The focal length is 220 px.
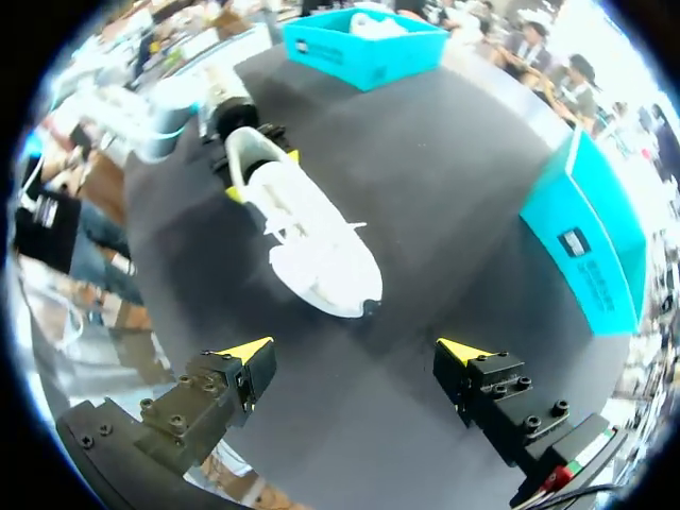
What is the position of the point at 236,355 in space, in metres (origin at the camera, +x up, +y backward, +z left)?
(-0.040, -0.080, 0.051)

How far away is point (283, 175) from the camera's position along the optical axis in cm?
23.3

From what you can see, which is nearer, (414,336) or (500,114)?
(414,336)

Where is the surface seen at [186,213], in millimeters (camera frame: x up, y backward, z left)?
(93, -333, 324)

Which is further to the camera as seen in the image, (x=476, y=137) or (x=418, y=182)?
(x=476, y=137)

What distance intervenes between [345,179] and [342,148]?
69 millimetres

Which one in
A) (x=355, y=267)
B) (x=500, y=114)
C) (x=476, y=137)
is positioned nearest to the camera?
(x=355, y=267)

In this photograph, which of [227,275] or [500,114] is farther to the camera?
[500,114]

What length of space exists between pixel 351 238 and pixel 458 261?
16.8cm

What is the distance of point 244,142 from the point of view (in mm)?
244

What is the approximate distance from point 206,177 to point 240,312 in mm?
280

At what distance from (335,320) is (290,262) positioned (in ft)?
0.327

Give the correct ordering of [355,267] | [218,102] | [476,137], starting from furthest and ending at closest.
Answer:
[476,137], [218,102], [355,267]

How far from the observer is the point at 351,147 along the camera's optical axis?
0.354 m

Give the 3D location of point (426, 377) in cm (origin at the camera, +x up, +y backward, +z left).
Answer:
(-15.8, -26.4, -9.7)

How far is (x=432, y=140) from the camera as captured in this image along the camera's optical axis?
1.175 ft

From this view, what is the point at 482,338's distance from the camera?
0.898 ft

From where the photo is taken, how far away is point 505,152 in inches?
14.02

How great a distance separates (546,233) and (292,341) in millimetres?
446

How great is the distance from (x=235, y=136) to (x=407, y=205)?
0.265 meters

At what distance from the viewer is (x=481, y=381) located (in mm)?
62

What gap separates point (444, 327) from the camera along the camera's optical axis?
0.280m

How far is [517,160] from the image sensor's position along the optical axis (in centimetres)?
35.1
